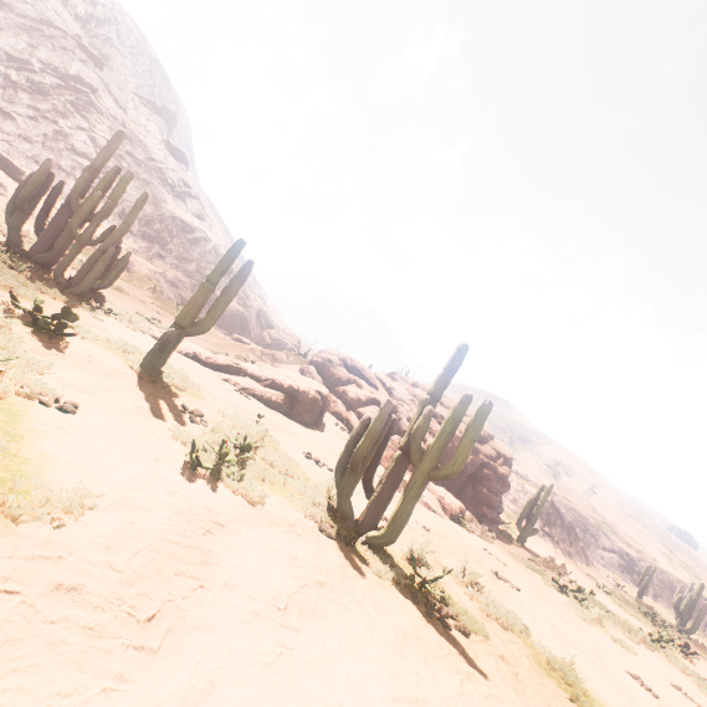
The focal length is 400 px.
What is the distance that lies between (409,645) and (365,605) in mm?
592

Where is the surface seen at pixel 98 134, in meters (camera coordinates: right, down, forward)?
(-27.79, -23.82, 41.22)

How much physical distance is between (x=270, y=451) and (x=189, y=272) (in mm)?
39169

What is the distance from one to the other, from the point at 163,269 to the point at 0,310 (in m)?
35.3

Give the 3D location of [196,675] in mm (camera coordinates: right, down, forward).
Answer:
(-977, 1993, 2517)

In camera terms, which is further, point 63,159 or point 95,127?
point 95,127

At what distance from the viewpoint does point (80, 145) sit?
3845cm

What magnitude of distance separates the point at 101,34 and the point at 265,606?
8579cm

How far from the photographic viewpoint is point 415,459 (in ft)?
22.1

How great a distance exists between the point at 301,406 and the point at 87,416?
9.76m

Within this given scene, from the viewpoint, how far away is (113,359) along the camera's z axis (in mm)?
7756

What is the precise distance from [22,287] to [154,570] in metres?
7.98

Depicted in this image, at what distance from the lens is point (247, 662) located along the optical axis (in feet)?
9.42

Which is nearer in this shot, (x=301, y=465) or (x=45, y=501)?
(x=45, y=501)

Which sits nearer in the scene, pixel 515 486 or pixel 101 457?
pixel 101 457

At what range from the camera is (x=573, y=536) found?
33232mm

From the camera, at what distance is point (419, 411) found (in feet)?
24.1

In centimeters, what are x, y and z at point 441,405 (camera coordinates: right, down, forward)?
(486, 288, 2250)

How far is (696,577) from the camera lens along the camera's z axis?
5900 cm

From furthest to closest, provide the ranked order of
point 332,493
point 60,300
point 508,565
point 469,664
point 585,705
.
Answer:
point 508,565 > point 60,300 > point 332,493 > point 585,705 > point 469,664

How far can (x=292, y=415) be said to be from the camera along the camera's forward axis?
47.4ft

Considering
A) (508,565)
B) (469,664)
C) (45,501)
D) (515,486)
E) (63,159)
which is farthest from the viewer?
(63,159)

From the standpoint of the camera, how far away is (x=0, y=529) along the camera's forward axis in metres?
2.59
